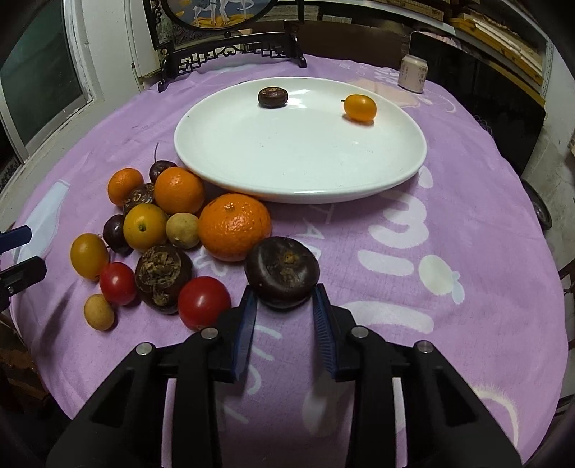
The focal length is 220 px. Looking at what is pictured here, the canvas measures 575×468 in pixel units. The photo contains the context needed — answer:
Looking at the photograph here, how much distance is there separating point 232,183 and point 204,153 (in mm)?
88

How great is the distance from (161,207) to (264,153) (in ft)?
0.345

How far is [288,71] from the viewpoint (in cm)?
40.5

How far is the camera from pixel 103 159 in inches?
9.02

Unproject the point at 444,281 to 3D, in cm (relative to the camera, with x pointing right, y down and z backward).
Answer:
(11.0, 3.2, -12.1)

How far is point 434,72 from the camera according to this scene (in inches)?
70.62

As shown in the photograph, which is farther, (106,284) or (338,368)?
(106,284)

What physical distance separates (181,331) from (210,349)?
0.059 metres

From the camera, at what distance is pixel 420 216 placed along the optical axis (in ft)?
0.507

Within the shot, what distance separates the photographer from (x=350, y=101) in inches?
8.48

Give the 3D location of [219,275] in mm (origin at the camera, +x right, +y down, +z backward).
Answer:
(-41, 26, -134)

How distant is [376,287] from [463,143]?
0.929 ft

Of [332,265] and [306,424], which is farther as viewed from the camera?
[332,265]

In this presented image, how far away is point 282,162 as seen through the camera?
18.7 cm

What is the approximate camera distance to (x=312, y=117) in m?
0.237

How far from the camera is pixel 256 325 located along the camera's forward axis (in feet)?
0.384

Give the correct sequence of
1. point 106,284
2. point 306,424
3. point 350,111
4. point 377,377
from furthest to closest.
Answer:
point 350,111, point 106,284, point 306,424, point 377,377

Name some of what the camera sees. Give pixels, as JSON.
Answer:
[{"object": "dark brown water chestnut", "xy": [282, 271]}]
